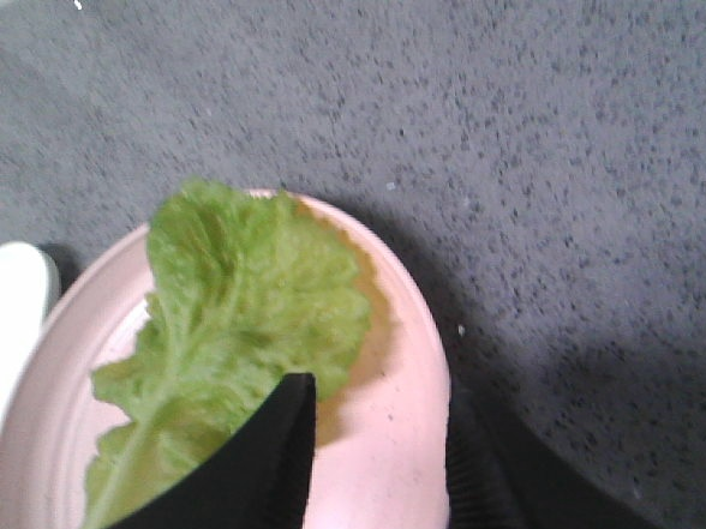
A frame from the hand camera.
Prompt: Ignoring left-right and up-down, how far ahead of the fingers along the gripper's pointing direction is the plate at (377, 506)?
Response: 0.06 m more.

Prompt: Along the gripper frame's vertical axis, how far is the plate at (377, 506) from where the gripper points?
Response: Move the gripper 0.07 m down.

